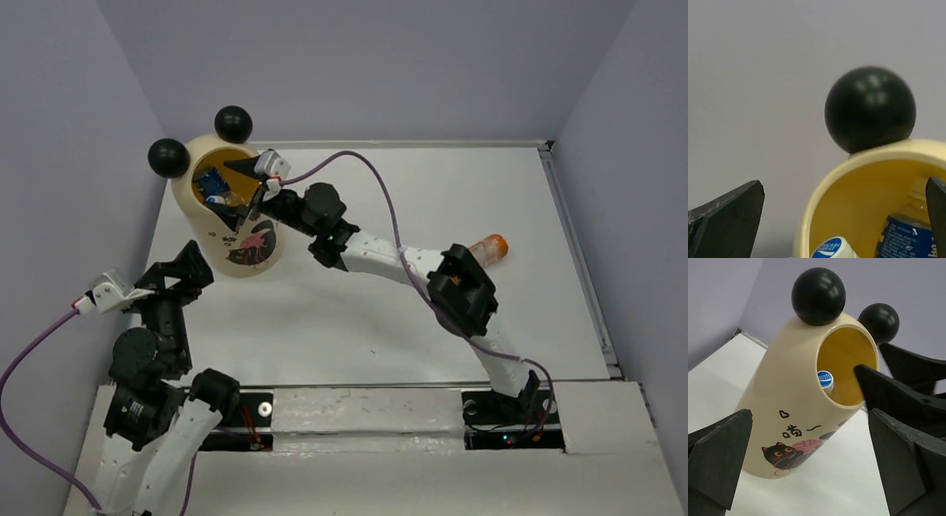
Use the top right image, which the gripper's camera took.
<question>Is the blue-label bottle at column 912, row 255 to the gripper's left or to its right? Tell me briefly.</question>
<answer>Hmm, right.</answer>
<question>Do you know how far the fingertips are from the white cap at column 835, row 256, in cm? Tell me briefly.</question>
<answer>Around 6.4 cm, I'd say.</answer>
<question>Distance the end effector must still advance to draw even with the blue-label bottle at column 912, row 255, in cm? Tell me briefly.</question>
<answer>Roughly 1.1 cm.</answer>
